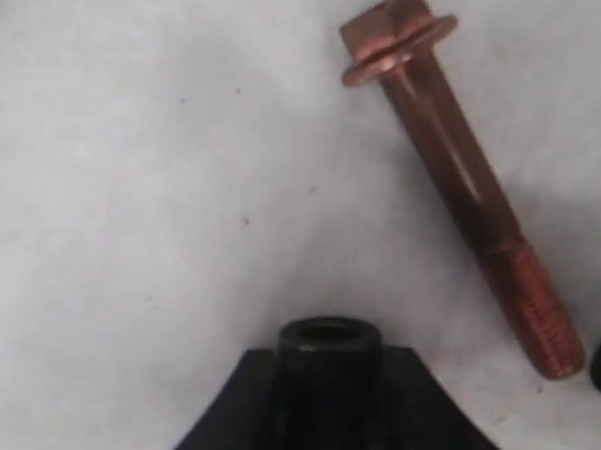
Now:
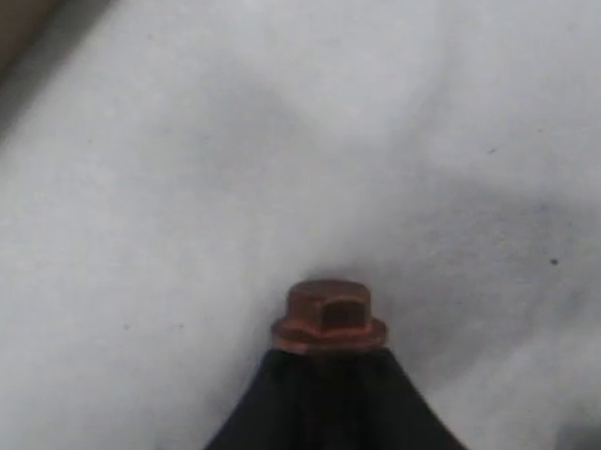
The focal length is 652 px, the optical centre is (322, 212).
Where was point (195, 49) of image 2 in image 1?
out of view
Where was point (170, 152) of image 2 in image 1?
out of view
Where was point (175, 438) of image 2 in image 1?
[281, 224]
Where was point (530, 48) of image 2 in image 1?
out of view
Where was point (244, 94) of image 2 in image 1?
out of view
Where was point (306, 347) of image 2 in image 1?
moved
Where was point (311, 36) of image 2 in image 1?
out of view
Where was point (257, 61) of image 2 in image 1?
out of view
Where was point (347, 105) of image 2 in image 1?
out of view
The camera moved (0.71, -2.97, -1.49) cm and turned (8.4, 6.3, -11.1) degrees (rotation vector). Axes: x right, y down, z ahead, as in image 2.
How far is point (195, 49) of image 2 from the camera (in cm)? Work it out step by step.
Same point in image 1: out of view, so can't triangulate
Depth: about 13.1 cm
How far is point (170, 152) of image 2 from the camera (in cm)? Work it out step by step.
Same point in image 1: out of view, so can't triangulate
Depth: about 13.2 cm
